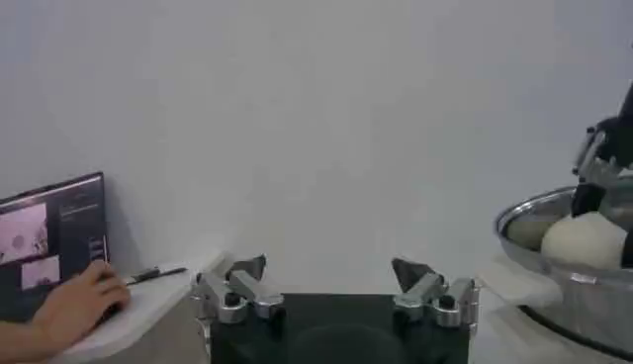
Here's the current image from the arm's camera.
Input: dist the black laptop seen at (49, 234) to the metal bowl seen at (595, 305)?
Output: About 38.5 inches, straight-line.
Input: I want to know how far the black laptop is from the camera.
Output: Roughly 29.8 inches from the viewpoint.
